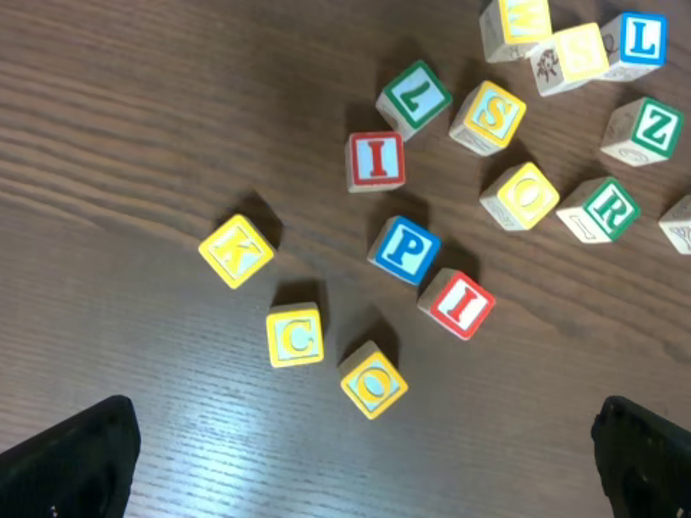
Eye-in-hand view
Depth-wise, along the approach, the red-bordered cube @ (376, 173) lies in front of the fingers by 18.6 cm.
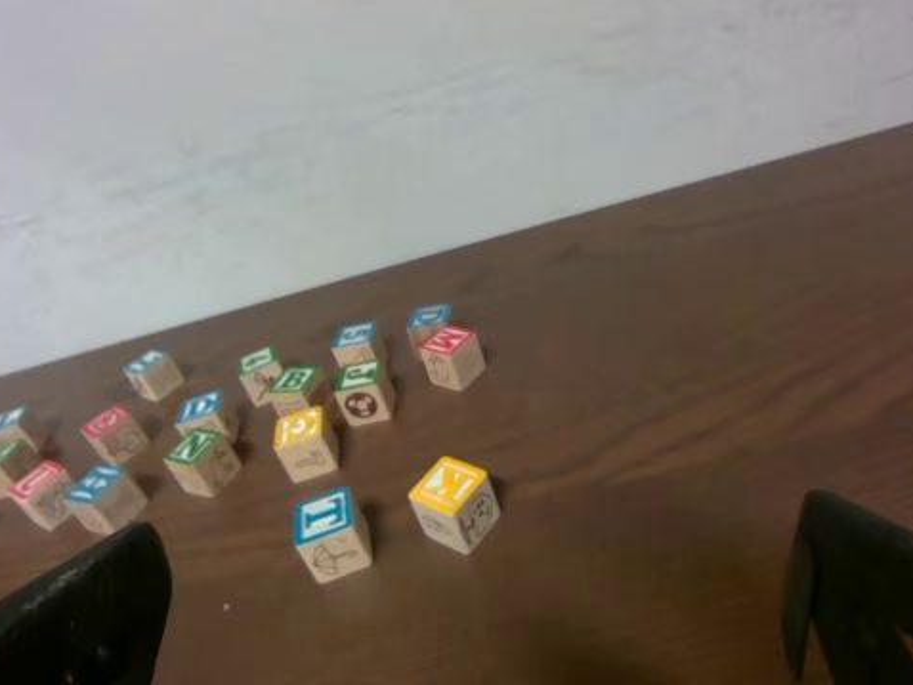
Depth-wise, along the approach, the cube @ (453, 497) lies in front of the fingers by 16.5 cm.
